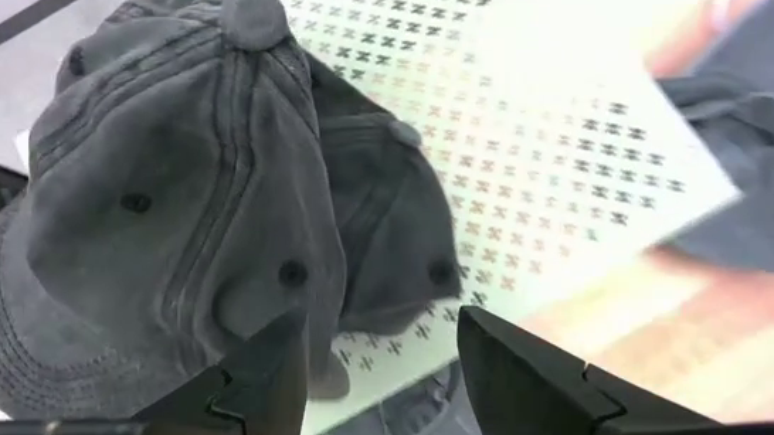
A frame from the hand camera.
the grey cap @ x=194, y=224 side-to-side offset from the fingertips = left 5 centimetres
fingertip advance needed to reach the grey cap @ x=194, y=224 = 3 centimetres
